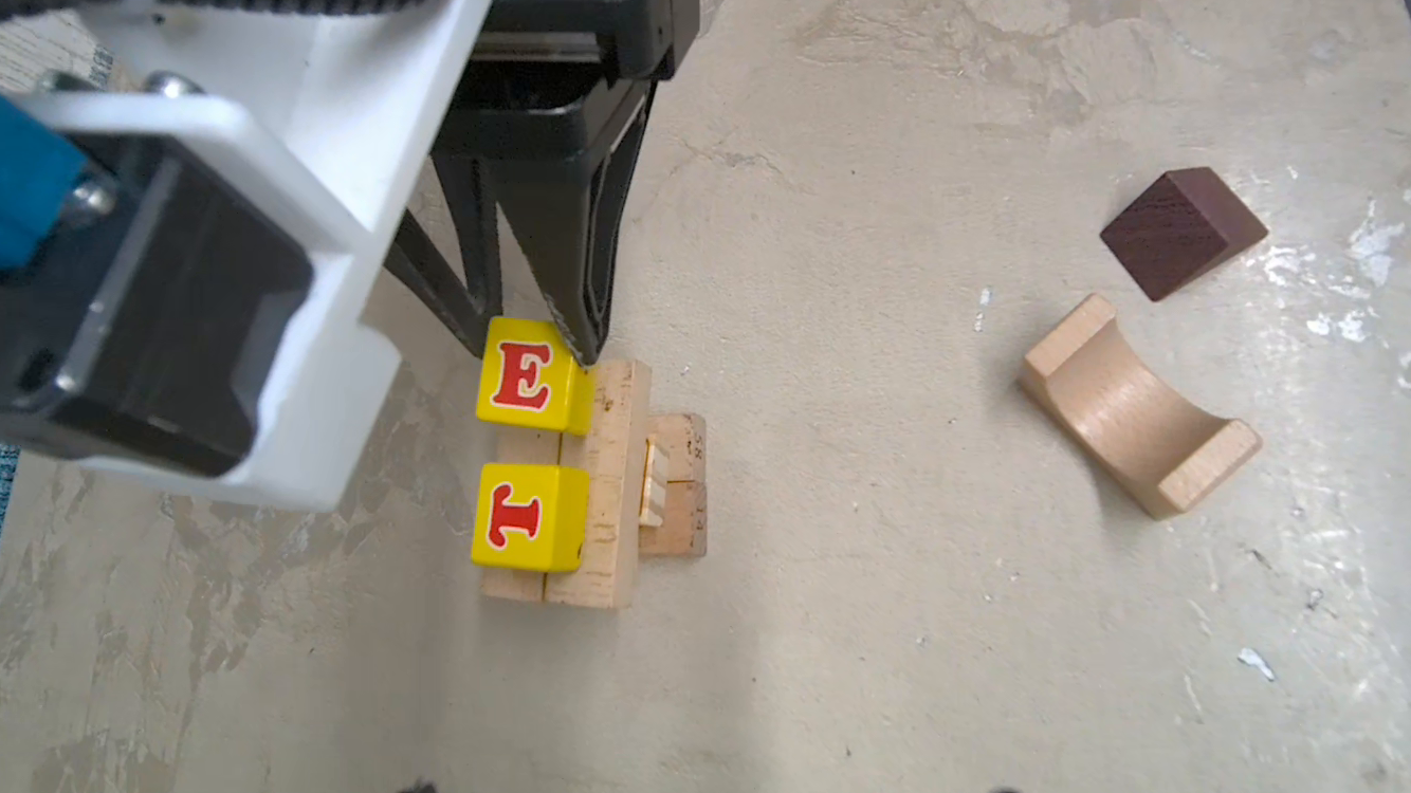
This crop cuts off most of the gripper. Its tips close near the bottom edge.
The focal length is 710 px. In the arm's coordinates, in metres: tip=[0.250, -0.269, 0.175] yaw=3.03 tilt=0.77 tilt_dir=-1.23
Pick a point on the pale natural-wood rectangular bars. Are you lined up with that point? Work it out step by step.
Pale natural-wood rectangular bars: pixel (614, 479)
Where the gripper would land if lowered vertically: (891, 611)
Offset right in the picture ≈ -0.078 m
Offset up in the picture ≈ 0.043 m
Picture right, in the arm's axes = (cos(yaw), sin(yaw)) = (cos(3.03), sin(3.03)) = (-0.994, 0.111)
Picture up, in the arm's axes = (-sin(yaw), cos(yaw)) = (-0.111, -0.994)
Move = offset right · picture right + offset up · picture up = -0.078 · (-0.994, 0.111) + 0.043 · (-0.111, -0.994) = (0.073, -0.051) m
Target = tip + move = (0.250, -0.269) + (0.073, -0.051) = (0.323, -0.320) m
Distance to move = √(0.073² + (-0.051)²) = 0.089 m
Lined up (within 0.02 m)? 0.089 ≥ 0.02, so no
